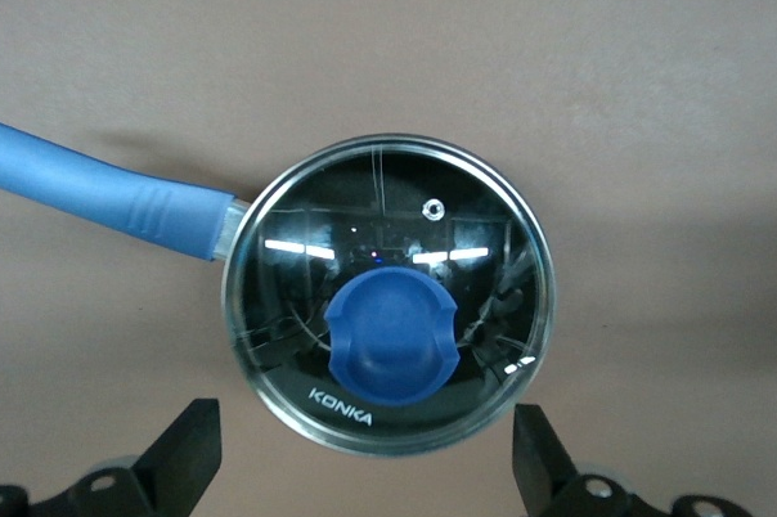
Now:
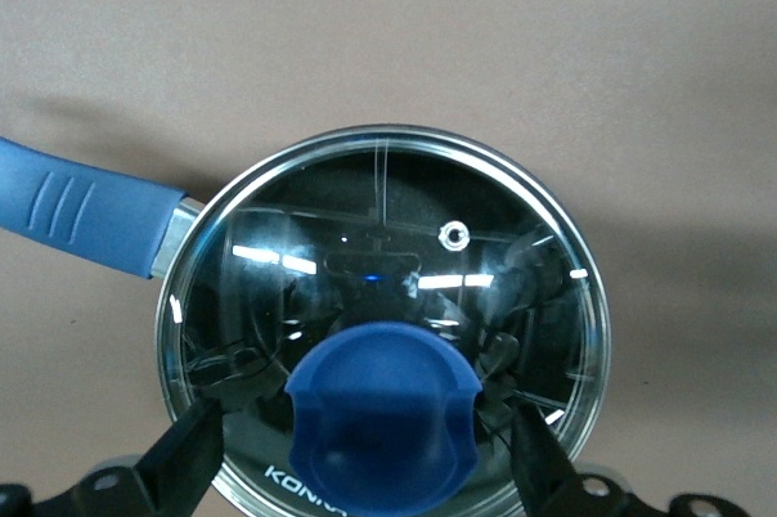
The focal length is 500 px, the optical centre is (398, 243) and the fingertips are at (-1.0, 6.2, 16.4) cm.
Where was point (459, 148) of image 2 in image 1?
[436, 148]
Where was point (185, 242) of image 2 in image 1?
[240, 231]
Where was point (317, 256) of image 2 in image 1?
[333, 244]
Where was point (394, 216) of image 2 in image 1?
[390, 206]
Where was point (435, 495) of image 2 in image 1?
[431, 386]
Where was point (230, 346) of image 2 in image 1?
[272, 318]
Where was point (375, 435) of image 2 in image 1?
[386, 347]
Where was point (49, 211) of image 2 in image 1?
[143, 214]
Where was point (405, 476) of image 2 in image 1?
[410, 373]
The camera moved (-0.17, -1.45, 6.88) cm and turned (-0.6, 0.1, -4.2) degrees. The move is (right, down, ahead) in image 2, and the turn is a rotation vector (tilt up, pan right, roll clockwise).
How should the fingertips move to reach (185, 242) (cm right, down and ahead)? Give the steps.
Match in image 1: (240, 231)
Lens distortion: small
Corrected for the turn = (240, 231) rotated by (0.6, -0.1, 4.2) degrees = (240, 214)
Shift in x = 240 − 185 = 55 px
Pixels from centre = 240 − 398 = -158 px
Depth = (focal length × move right − pixels from centre × move ahead) ÷ shift = (500 × (-0.17) − (-158) × 6.88) ÷ 55 = (-85 − (-1087.04)) ÷ 55 = 1002.04 ÷ 55 = 18.2 cm
Right of the camera = (x − centre x) × depth ÷ focal length = (185 − 398) × 18.2 ÷ 500 = -7.8 cm
Down from the camera = (y − centre y) × depth ÷ focal length = (242 − 243) × 18.2 ÷ 500 = 0.0 cm
From the fingertips = (right, down, depth) − fingertips = (-7.8, 0.0, 18.2) − (-1.0, 6.2, 16.4) = (-6.8, -6.2, 1.8) cm
Between the fingers? no
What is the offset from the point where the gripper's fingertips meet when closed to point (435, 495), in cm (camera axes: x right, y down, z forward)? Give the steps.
Match in image 1: (431, 386)
Lens distortion: small
Corrected for the turn = (431, 386) rotated by (0.6, -0.1, 4.2) degrees = (420, 382)
Shift in y = 382 − 495 = -113 px
Pixels from centre = 382 − 243 = 139 px
Depth = (focal length × move down − pixels from centre × move ahead) ÷ shift = (500 × (-1.45) − 139 × 6.88) ÷ (-113) = (-725 − 956.32) ÷ (-113) = -1681.32 ÷ (-113) = 14.9 cm
Right of the camera = (x − centre x) × depth ÷ focal length = (435 − 398) × 14.9 ÷ 500 = 1.1 cm
Down from the camera = (y − centre y) × depth ÷ focal length = (495 − 243) × 14.9 ÷ 500 = 7.5 cm
From the fingertips = (right, down, depth) − fingertips = (1.1, 7.5, 14.9) − (-1.0, 6.2, 16.4) = (2.1, 1.3, -1.5) cm
Between the fingers? maybe
